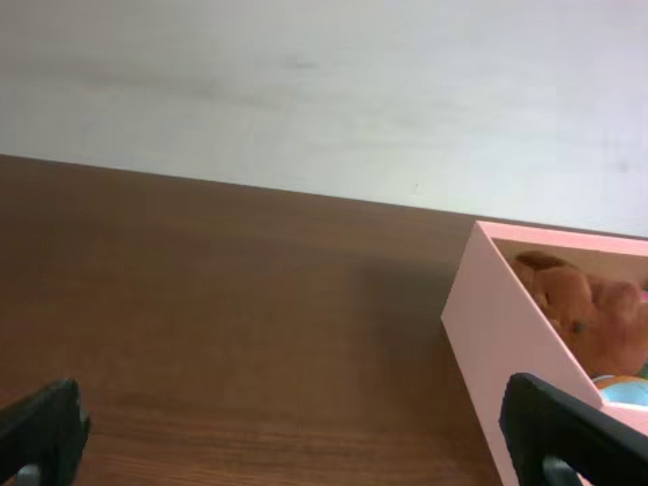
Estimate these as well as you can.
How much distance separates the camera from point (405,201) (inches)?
About 25.2 inches.

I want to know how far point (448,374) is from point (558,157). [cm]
The distance is about 39.6 centimetres.

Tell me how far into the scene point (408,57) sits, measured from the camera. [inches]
It's roughly 21.5 inches from the lens.

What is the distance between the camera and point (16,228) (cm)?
Around 45.1 centimetres.

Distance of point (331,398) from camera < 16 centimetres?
No.

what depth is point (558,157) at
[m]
Point (558,157) sits about 0.604 metres away.

